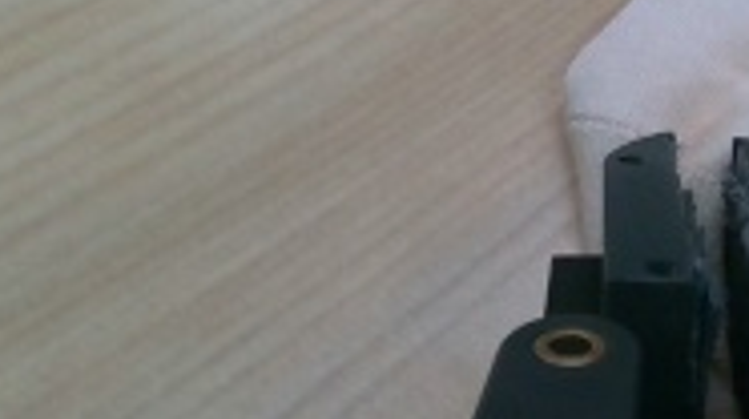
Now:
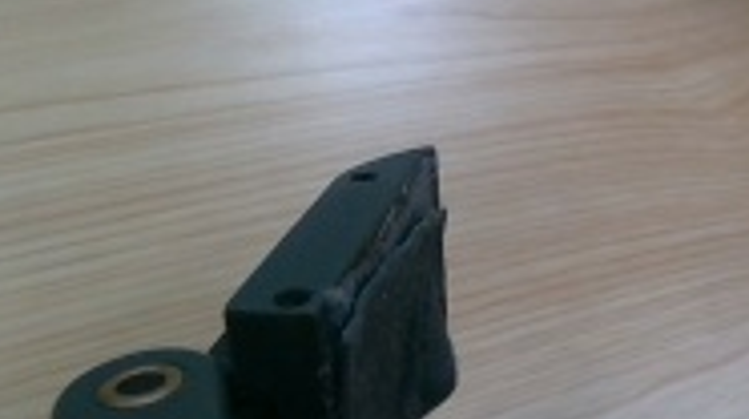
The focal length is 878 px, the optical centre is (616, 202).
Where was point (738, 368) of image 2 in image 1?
out of view
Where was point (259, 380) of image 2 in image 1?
on the gripper
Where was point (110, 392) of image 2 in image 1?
on the gripper
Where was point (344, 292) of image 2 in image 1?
on the gripper
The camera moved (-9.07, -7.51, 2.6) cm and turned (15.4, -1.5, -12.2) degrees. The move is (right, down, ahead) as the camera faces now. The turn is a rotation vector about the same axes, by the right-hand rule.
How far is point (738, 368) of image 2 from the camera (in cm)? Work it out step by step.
Match in image 1: out of view, so can't triangulate
Depth ≈ 14.1 cm
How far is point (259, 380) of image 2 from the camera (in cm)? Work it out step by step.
Match in image 1: it moves with the camera, so can't triangulate
Depth ≈ 6.8 cm
